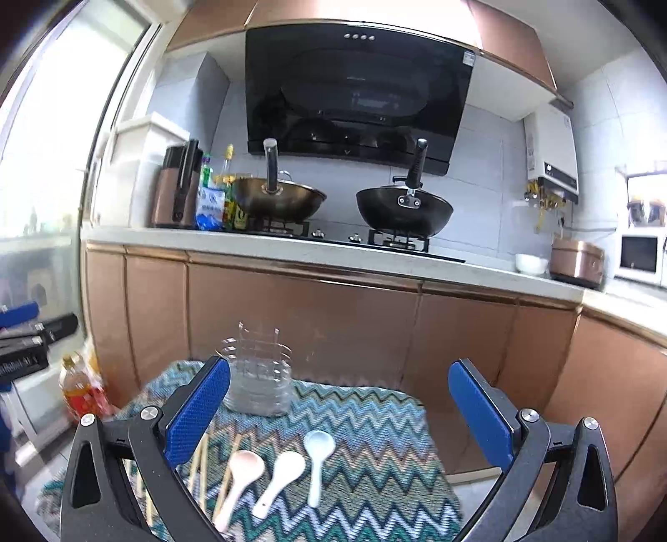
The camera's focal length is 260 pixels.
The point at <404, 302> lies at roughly 562 mm from the camera.
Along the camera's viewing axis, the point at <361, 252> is 537 mm out.
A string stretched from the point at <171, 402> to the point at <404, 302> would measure 532 mm.
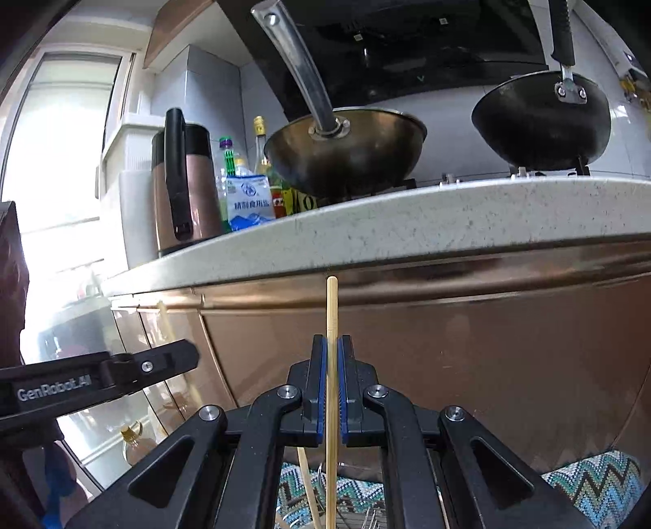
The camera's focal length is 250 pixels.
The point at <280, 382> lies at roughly 263 mm from the camera.
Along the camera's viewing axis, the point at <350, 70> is 548 mm out.
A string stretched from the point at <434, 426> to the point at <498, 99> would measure 441 mm.
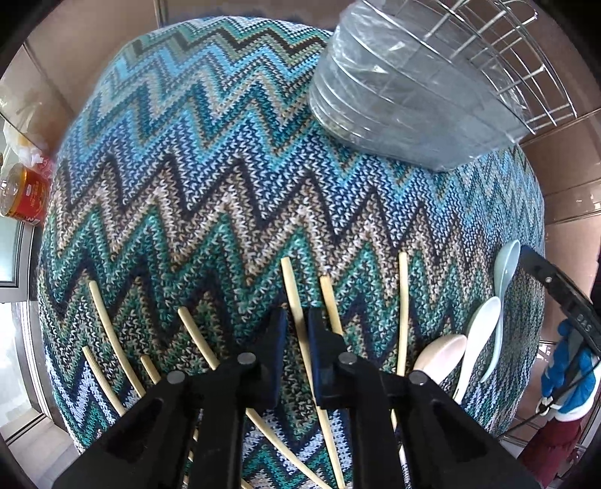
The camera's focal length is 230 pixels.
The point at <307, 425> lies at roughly 116 mm from the camera.
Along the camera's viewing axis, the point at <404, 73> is 67 mm out.
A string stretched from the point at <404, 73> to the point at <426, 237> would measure 111 mm.
